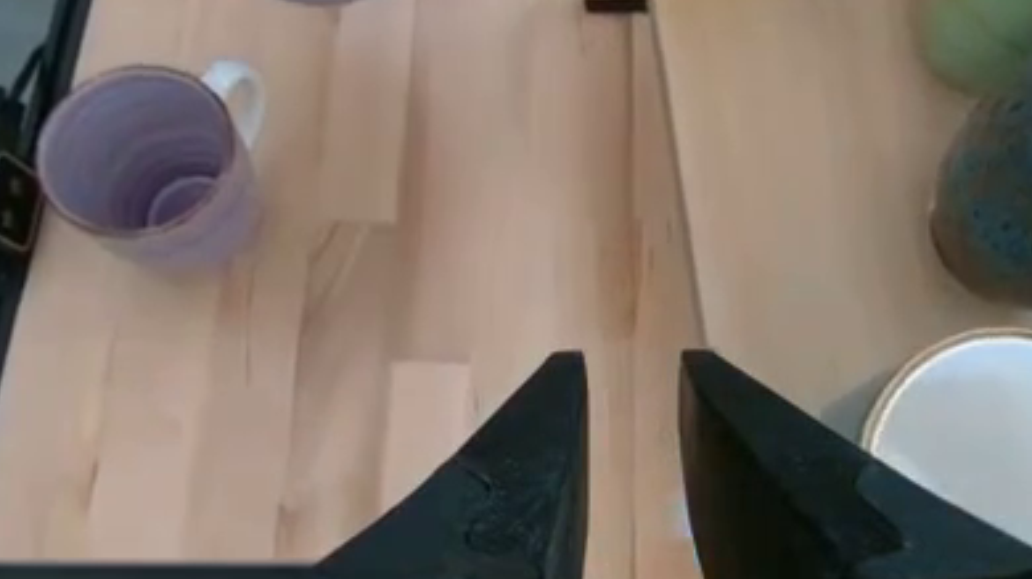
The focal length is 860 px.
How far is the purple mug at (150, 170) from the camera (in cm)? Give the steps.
Real size ~ 9.4 cm
Edges: (150, 67), (150, 265)
Size in the image = 265 - 67 = 198 px
Distance = focal length * real size / size in the image = 860 * 9.4 / 198 = 40.8 cm
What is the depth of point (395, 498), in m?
0.444
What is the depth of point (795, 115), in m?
0.376
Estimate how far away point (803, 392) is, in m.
0.334
